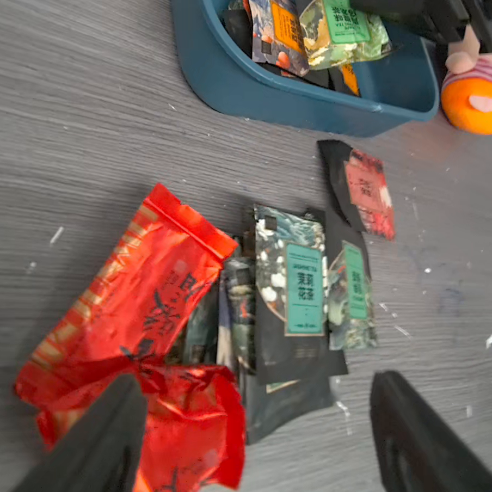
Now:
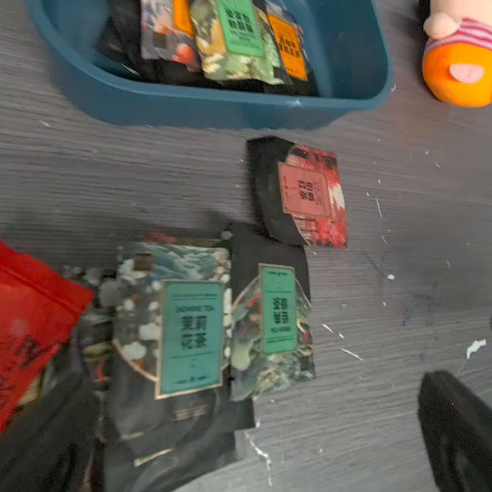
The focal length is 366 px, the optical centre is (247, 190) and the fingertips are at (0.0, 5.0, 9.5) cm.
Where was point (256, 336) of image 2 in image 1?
[345, 299]
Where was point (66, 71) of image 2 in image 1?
[211, 56]
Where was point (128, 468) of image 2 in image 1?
[264, 393]
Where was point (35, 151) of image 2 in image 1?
[166, 129]
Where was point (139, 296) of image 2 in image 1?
[270, 250]
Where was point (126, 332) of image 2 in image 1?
[263, 278]
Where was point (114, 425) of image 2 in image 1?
[258, 353]
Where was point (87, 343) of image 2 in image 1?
[233, 284]
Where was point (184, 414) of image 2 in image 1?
[301, 354]
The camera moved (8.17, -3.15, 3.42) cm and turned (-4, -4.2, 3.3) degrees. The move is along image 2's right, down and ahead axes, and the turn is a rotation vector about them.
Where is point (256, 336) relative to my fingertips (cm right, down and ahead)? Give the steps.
In image 1: (345, 299)
Lens distortion: small
With the camera's turn undone = (345, 299) rotated by (4, 4.2, -3.3) degrees = (378, 267)
Parallax in x = 378 - 256 = 122 px
Pixels from centre = 378 - 247 = 131 px
Depth = (focal length * move right - pixels from centre * move ahead) / parallax = (366 * 8.17 - 131 * 3.42) / 122 = (2990.22 - 448.02) / 122 = 2542.2 / 122 = 20.8 cm
Right of the camera: about 0.5 cm
Down from the camera: about 7.8 cm
Offset = (right, down, depth) - fingertips = (0.5, 7.8, 20.8) - (0.0, 5.0, 9.5) = (0.5, 2.8, 11.3) cm
If I closed now, would that point be between the fingertips? no
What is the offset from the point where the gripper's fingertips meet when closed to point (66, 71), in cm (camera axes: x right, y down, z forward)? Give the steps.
In image 1: (211, 56)
Lens distortion: small
With the camera's turn undone = (211, 56) rotated by (4, 4.2, -3.3) degrees = (229, 29)
Parallax in x = 229 - 66 = 163 px
Pixels from centre = 229 - 247 = -18 px
Depth = (focal length * move right - pixels from centre * move ahead) / parallax = (366 * 8.17 - (-18) * 3.42) / 163 = (2990.22 - (-61.56)) / 163 = 3051.78 / 163 = 18.7 cm
Right of the camera: about -9.3 cm
Down from the camera: about -5.7 cm
Offset = (right, down, depth) - fingertips = (-9.3, -5.7, 18.7) - (0.0, 5.0, 9.5) = (-9.3, -10.7, 9.2) cm
If I closed now, would that point be between the fingertips? no
